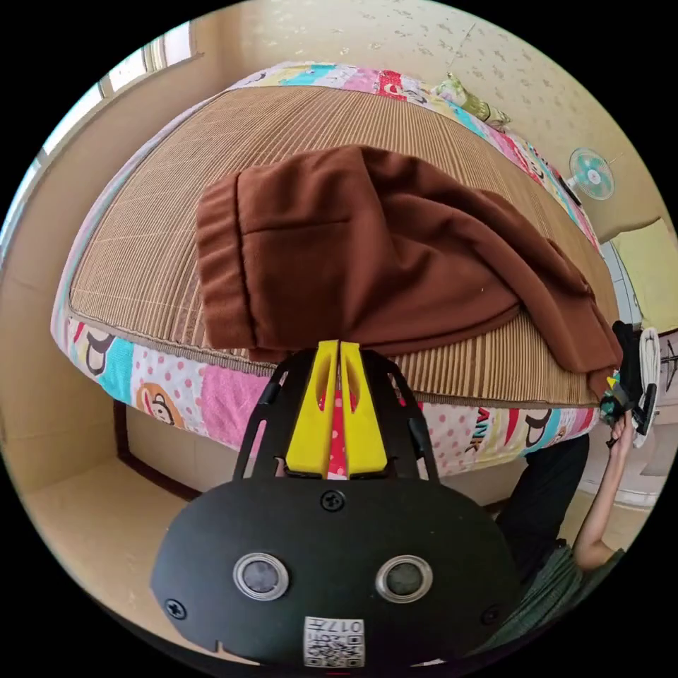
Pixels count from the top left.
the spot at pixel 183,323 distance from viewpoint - 19.1 centimeters
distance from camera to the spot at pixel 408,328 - 19.8 centimeters
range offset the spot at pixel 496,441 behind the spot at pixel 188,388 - 3.8 centimeters
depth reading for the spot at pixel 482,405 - 21.7 centimeters
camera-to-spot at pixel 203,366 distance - 19.1 centimeters
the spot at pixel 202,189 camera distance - 21.4 centimeters
